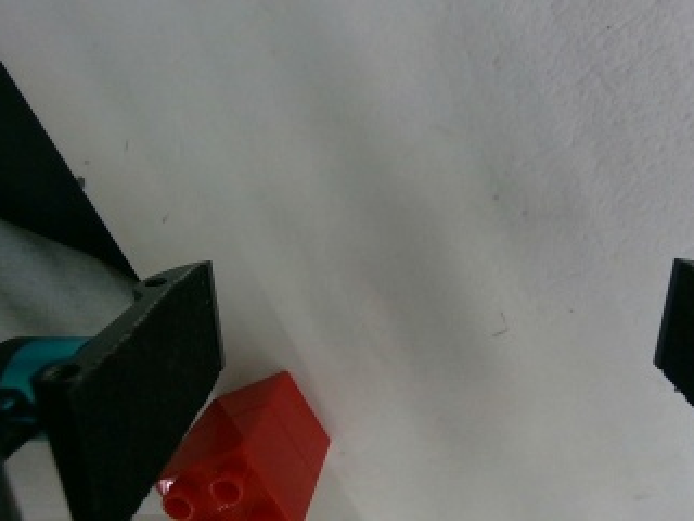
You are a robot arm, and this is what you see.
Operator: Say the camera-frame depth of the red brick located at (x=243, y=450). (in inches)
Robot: About 4.9 inches
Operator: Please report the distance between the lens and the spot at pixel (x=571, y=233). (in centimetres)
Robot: About 13.0 centimetres
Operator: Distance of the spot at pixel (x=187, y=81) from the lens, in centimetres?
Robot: About 13.2 centimetres
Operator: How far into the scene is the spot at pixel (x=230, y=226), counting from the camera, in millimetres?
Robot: About 143 millimetres
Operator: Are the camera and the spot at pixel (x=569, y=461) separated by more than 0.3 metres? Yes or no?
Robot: No
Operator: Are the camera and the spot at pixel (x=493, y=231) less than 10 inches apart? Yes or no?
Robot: Yes
